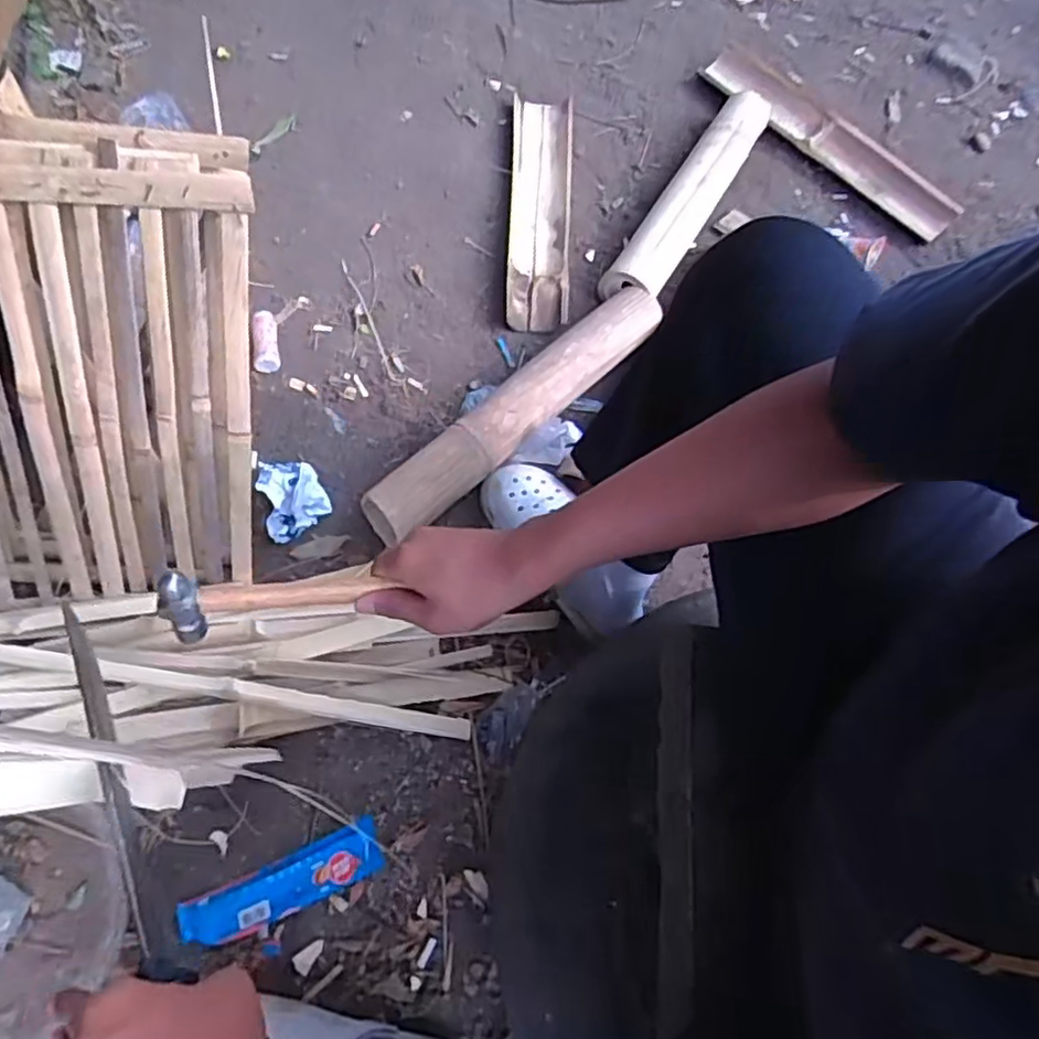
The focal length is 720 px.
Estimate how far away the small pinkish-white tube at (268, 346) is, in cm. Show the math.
Opposite edges: (263, 309), (269, 375)
Actual size ≈ 9.7 cm
Size in pixels = sqrt((269 - 263)^2 + (375 - 309)^2) = 66 px
Depth = focal length * actual size / size in pixels = 720 * 9.7 / 66 = 105.8 cm
